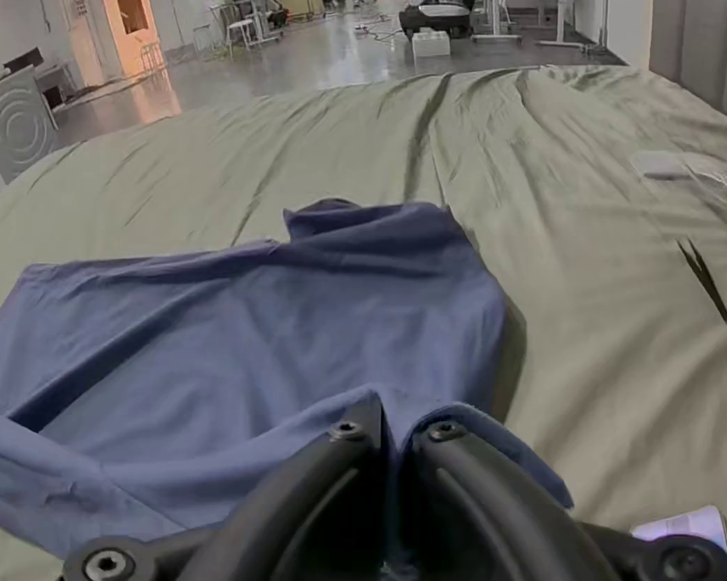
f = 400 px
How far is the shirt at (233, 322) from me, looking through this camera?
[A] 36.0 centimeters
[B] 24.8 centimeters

[A] 36.0 centimeters

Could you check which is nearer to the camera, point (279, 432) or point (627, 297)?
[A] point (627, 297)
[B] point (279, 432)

[B] point (279, 432)

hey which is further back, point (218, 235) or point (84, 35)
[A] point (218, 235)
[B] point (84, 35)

[B] point (84, 35)

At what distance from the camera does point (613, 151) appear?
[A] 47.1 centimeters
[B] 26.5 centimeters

[A] 47.1 centimeters

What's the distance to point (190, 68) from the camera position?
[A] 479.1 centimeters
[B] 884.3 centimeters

[A] 479.1 centimeters

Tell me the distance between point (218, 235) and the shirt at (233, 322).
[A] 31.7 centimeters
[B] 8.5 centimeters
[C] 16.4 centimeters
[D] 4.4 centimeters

[C] 16.4 centimeters

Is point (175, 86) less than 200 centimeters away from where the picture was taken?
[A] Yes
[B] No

[B] No

